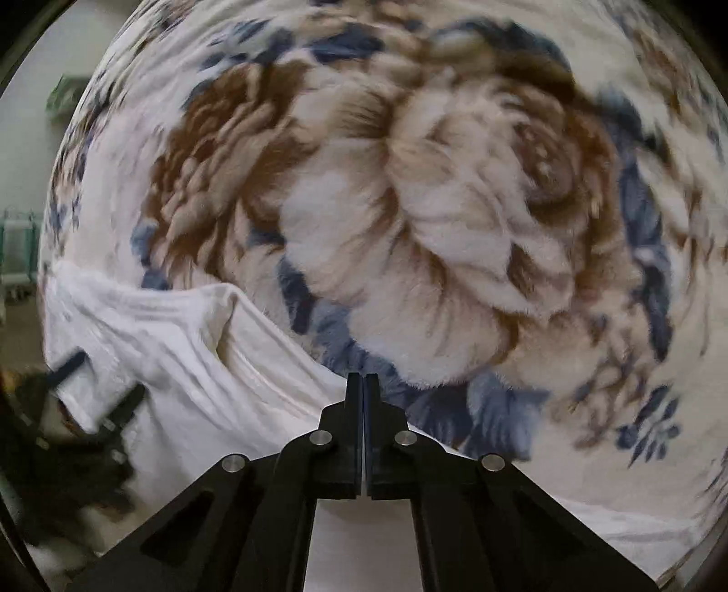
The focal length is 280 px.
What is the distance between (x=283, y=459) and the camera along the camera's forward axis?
0.06 meters

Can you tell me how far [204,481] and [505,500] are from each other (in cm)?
7.1

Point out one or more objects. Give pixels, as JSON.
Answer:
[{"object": "blanket", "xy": [432, 205]}, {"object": "pants", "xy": [191, 355]}]

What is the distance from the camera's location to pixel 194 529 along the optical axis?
0.136ft

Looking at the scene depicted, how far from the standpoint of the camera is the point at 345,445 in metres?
0.07

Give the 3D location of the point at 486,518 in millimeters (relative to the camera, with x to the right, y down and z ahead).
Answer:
(30, 47, 46)

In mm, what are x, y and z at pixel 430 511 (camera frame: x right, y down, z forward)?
(16, 41, 46)

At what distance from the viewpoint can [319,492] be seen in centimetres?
6.0

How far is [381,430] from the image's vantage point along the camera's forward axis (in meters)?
0.08

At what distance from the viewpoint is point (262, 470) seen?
0.06 meters

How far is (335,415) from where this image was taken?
0.282 feet

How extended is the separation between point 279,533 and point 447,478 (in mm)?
40

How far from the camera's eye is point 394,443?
71 millimetres
